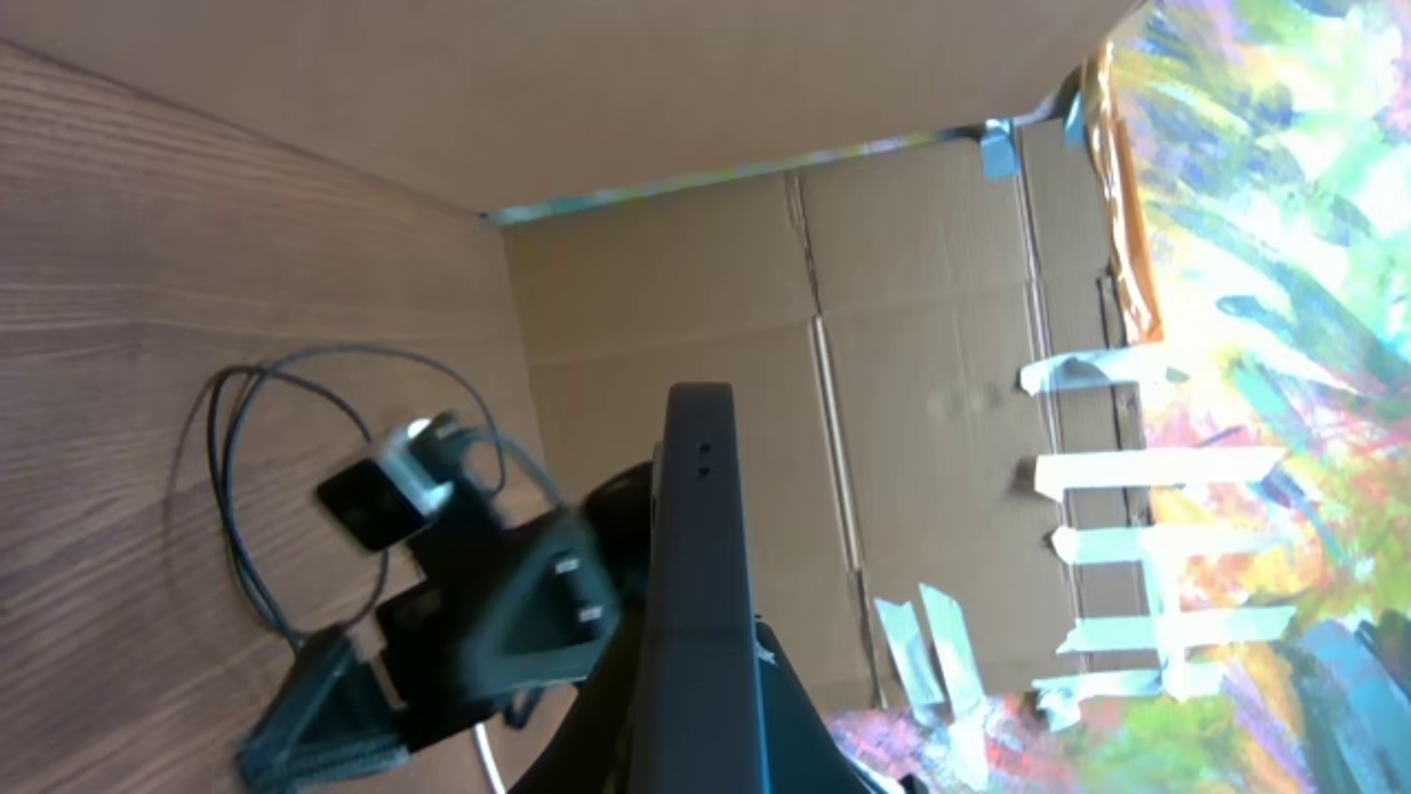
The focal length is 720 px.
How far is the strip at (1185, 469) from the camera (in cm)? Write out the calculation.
True size ~ 32.1 cm
Endpoints: (1034, 478), (1272, 465)
Apparent size = sqrt((1272 - 1034)**2 + (478 - 465)**2) = 238 px
Distance = focal length * true size / apparent size = 720 * 32.1 / 238 = 97.1 cm
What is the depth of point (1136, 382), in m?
0.985
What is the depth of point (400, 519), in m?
0.311
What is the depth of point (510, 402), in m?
0.989
